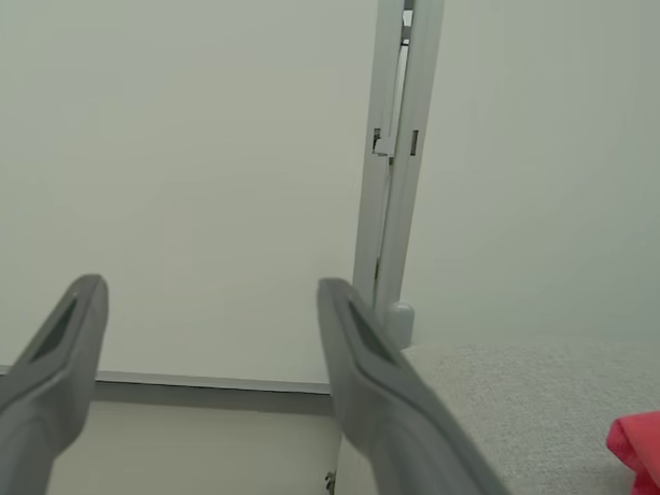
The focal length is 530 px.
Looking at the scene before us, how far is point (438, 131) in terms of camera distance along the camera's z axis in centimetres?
77.2

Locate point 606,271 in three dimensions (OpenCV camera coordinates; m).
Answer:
(0.384, 0.035, 0.866)

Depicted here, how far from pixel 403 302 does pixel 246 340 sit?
0.249m

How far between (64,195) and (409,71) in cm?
52.1

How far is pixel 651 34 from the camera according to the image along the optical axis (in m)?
0.758

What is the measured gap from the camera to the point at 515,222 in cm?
82.8

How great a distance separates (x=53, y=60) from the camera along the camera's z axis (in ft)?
2.192

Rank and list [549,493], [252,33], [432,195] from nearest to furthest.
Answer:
[549,493] → [252,33] → [432,195]

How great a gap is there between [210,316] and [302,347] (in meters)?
0.155

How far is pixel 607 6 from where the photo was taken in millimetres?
741

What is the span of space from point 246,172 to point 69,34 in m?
0.313

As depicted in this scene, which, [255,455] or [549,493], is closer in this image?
[549,493]

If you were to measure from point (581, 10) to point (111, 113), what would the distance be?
2.032 feet

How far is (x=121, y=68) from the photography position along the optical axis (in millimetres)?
686

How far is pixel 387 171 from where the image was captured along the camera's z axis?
789 millimetres

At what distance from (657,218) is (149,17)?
2.449ft

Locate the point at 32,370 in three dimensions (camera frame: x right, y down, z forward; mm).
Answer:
(-47, 20, 76)

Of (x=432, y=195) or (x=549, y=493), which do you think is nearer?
(x=549, y=493)

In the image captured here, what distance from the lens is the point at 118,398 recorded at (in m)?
0.900

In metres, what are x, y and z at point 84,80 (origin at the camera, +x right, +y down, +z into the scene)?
(-0.338, -0.237, 0.684)

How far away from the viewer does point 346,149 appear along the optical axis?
2.514 feet

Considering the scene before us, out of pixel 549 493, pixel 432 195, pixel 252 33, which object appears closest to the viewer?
pixel 549 493
